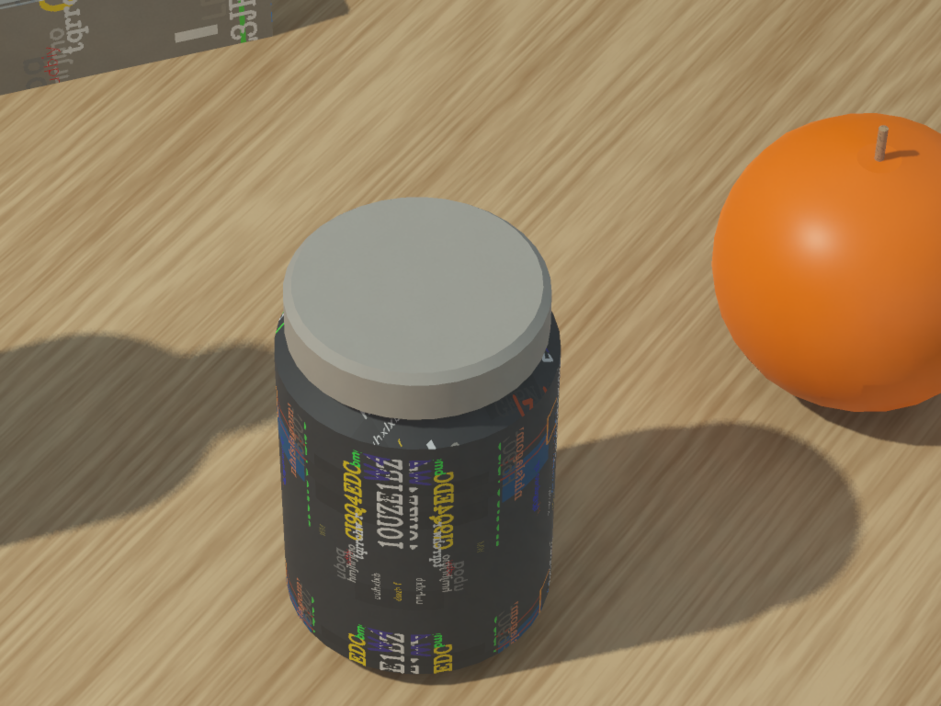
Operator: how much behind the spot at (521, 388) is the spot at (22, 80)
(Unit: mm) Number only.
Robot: 208
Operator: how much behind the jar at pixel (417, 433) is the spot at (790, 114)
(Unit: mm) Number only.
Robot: 215
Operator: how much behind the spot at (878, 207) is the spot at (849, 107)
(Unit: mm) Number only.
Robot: 137
